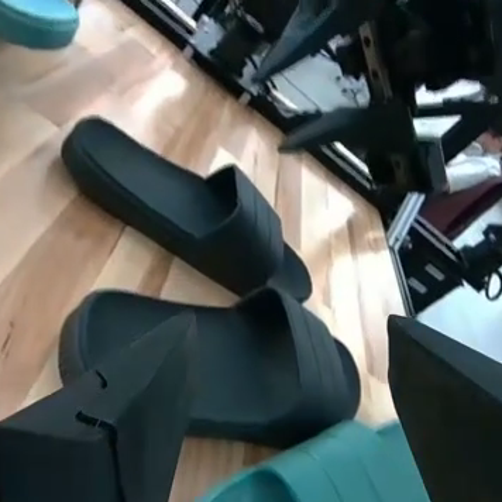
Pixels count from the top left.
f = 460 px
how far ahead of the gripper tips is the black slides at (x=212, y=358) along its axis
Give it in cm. 16.9 cm.
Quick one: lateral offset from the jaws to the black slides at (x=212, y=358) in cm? 4.1 cm left.
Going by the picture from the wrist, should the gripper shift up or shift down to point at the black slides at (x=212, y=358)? Down.
